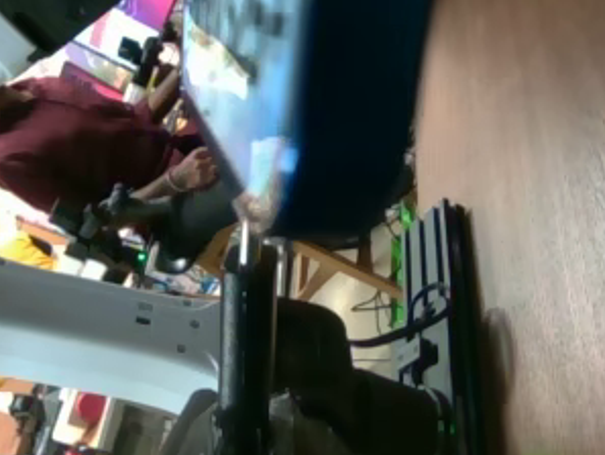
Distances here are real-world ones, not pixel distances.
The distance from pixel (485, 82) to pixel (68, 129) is 129.5 centimetres.
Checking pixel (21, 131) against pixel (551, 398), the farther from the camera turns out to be pixel (21, 131).
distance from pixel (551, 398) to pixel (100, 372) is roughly 26.5 centimetres
